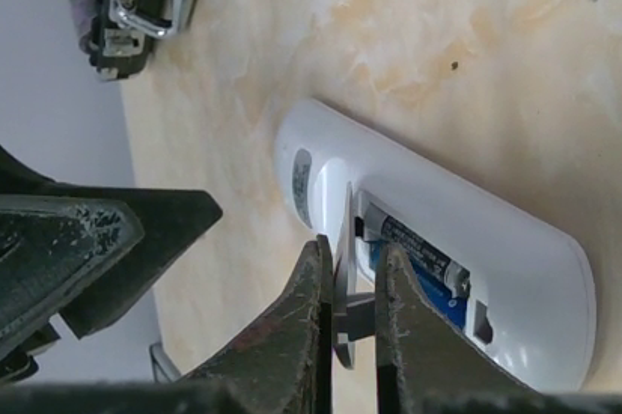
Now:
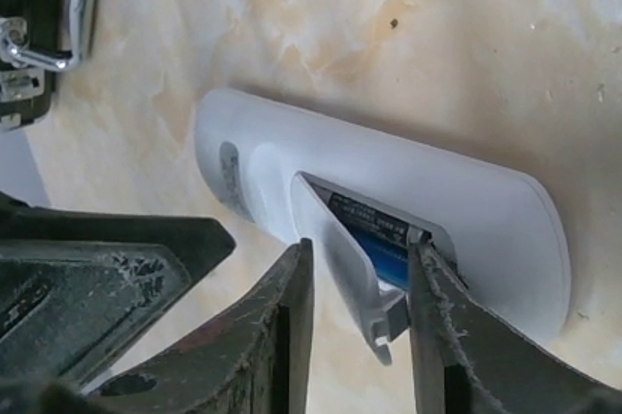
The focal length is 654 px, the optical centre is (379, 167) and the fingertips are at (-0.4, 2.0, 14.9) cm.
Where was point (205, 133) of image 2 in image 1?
[286, 137]
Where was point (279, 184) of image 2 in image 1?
[341, 197]
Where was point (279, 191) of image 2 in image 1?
[339, 204]
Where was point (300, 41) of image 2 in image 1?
[371, 61]
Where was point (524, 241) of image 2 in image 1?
[554, 295]
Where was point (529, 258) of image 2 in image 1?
[556, 311]
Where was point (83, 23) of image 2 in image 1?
out of view
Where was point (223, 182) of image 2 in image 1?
[292, 185]
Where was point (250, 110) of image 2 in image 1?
[327, 123]
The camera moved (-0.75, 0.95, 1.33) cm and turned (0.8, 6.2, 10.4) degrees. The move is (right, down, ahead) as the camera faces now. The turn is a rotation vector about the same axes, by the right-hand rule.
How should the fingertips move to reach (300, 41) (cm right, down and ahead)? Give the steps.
Match in image 1: (371, 61)
Lens distortion: small
Without the rotation = (371, 61) rotated by (-0.8, -6.2, -10.4) degrees = (282, 79)
Shift in y = 79 - 41 = 38 px
Pixels from centre = 79 - 167 = -88 px
Depth = (focal length * move down - pixels from centre * move ahead) / shift = (654 * 0.95 - (-88) * 1.33) / 38 = (621.3 - (-117.04)) / 38 = 738.34 / 38 = 19.4 cm
Right of the camera = (x - centre x) * depth / focal length = (300 - 379) * 19.4 / 654 = -2.3 cm
Down from the camera = (y - centre y) * depth / focal length = (41 - 167) * 19.4 / 654 = -3.7 cm
Offset = (right, down, depth) - fingertips = (-2.3, -3.7, 19.4) - (-0.4, 2.0, 14.9) = (-1.9, -5.7, 4.5) cm
Is that point where the fingertips would close? no
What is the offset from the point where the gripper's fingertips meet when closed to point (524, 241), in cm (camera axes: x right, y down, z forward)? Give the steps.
Match in image 1: (554, 295)
Lens distortion: small
Without the rotation = (554, 295) rotated by (-0.8, -6.2, -10.4) degrees = (501, 275)
Shift in y = 275 - 241 = 34 px
Pixels from centre = 275 - 167 = 108 px
Depth = (focal length * move down - pixels from centre * move ahead) / shift = (654 * 0.95 - 108 * 1.33) / 34 = (621.3 - 143.64) / 34 = 477.66 / 34 = 14.0 cm
Right of the camera = (x - centre x) * depth / focal length = (524 - 379) * 14.0 / 654 = 3.1 cm
Down from the camera = (y - centre y) * depth / focal length = (241 - 167) * 14.0 / 654 = 1.6 cm
Offset = (right, down, depth) - fingertips = (3.1, 1.6, 14.0) - (-0.4, 2.0, 14.9) = (3.5, -0.4, -0.9) cm
Is that point where the fingertips would close? maybe
